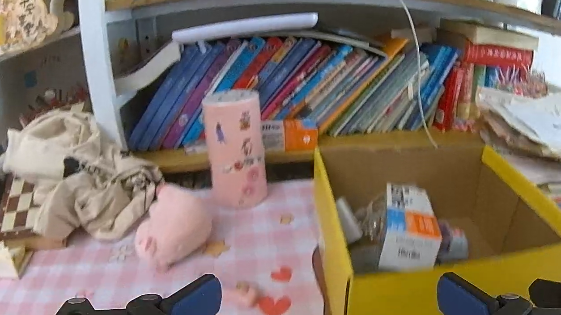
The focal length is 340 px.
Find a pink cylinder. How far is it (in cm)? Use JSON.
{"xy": [235, 149], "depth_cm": 43.7}
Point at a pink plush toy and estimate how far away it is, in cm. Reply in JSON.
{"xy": [173, 232], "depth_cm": 35.3}
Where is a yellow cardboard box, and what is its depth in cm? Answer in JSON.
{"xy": [392, 312], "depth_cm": 24.0}
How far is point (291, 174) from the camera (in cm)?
59.9
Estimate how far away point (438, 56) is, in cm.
60.1
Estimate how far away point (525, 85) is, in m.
0.631
